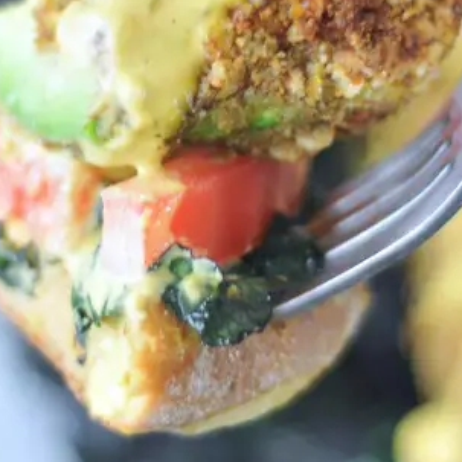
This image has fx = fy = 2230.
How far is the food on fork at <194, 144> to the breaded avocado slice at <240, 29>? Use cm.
1.8

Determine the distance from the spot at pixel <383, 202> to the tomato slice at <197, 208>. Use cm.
3.0

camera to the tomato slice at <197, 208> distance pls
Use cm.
28.2

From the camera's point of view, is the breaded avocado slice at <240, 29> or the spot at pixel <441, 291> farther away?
spot at pixel <441, 291>

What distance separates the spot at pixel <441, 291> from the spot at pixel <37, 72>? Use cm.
15.8

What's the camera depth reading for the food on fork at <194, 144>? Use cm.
28.5

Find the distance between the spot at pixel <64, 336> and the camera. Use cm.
29.7

